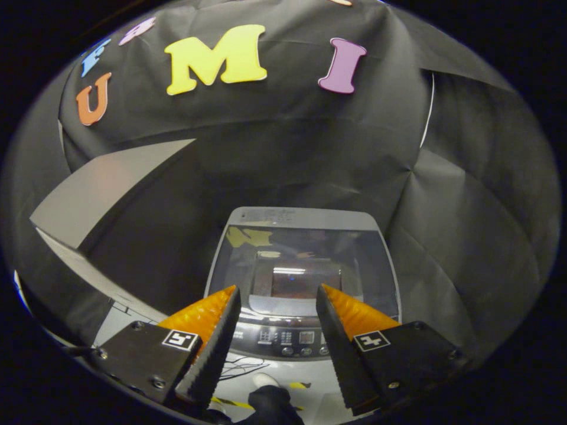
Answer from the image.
What distance separates the spot at x=295, y=107 from the camera? Use millimeters. Roughly is fine. -> 563 mm.
Report the depth value at the spot at x=322, y=97. Use millimeters. Roughly is fine. -> 537 mm.
Tell me which of the spot at x=190, y=112 and the spot at x=309, y=201 is more distant from the lens. -> The spot at x=309, y=201.
